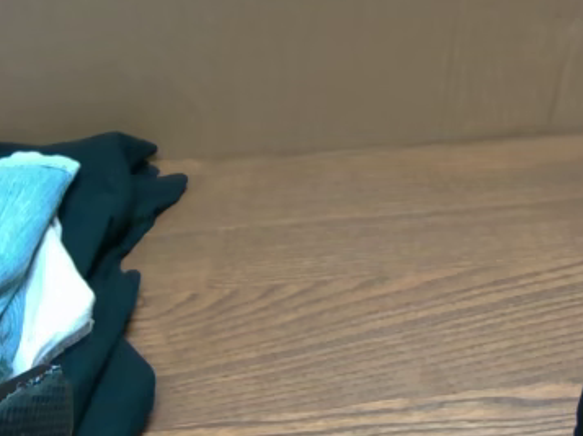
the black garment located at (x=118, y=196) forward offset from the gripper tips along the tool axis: 0.337 m
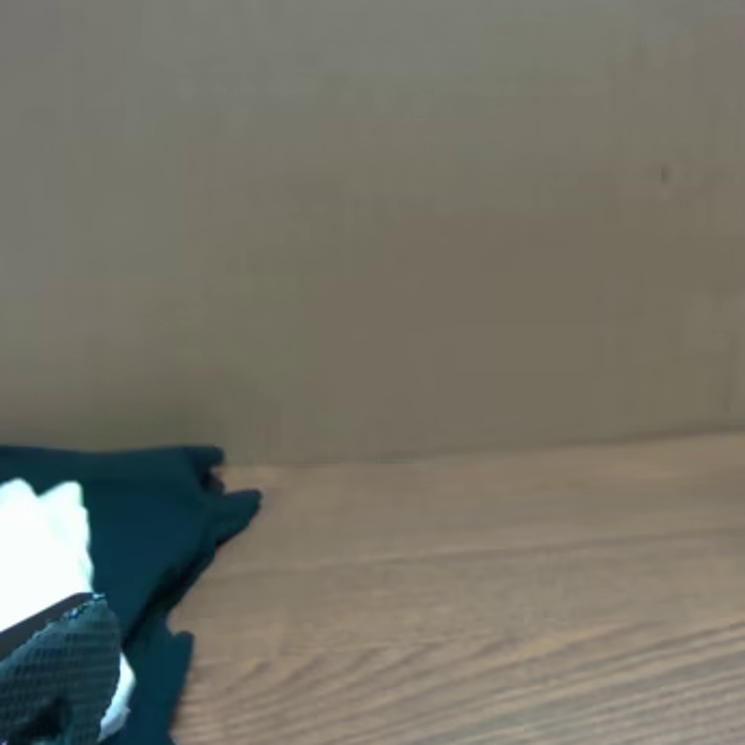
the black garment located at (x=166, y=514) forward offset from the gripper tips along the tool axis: 0.325 m
